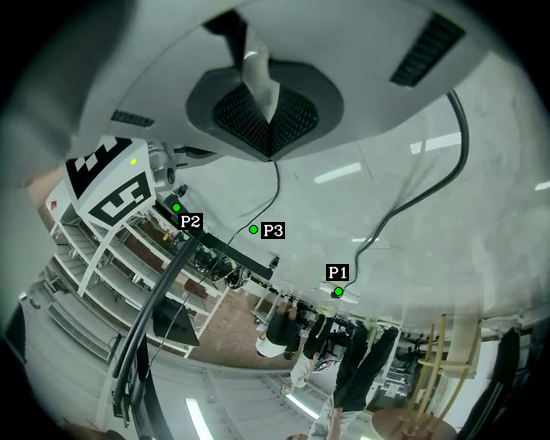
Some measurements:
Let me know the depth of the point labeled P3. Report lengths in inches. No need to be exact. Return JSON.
{"value_in": 19}

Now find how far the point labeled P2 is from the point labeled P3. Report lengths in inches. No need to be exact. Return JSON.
{"value_in": 13}

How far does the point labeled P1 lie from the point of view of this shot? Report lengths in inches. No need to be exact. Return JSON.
{"value_in": 22}

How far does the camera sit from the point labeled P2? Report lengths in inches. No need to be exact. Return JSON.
{"value_in": 18}

